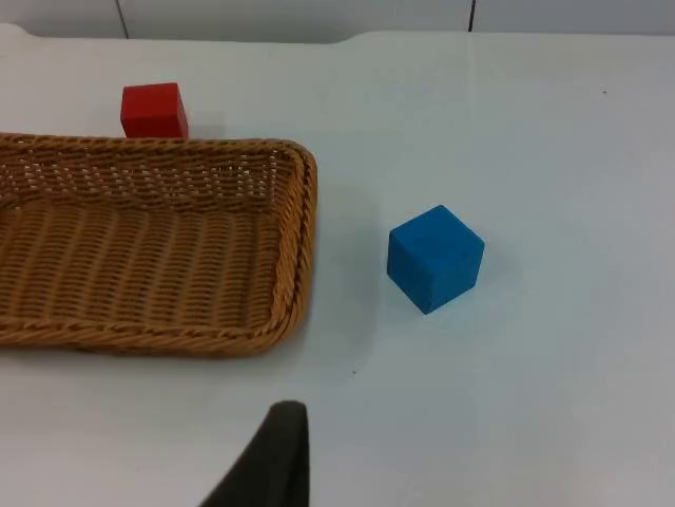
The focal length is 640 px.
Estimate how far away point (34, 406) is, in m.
0.438
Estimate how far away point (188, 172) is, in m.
0.526
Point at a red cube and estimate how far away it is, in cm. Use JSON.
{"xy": [155, 109], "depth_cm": 57.0}
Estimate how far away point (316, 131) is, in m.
0.622
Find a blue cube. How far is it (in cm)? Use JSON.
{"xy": [434, 258], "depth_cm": 45.3}
